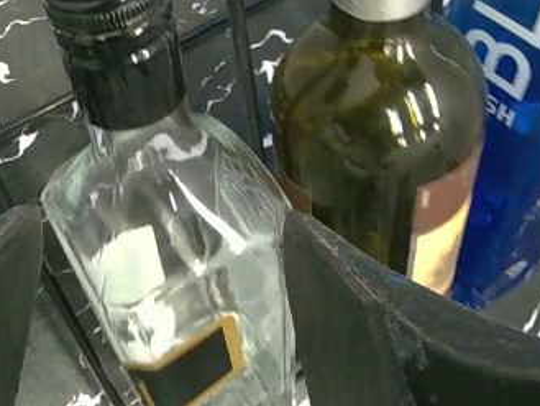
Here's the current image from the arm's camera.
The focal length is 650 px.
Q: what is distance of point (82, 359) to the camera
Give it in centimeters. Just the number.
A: 33.9
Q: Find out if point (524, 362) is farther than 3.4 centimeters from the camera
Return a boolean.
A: True
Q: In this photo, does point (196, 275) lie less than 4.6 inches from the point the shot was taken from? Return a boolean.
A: False
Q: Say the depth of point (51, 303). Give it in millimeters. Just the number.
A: 335
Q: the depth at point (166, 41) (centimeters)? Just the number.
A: 14.8
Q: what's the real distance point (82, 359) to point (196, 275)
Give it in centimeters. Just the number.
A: 18.0
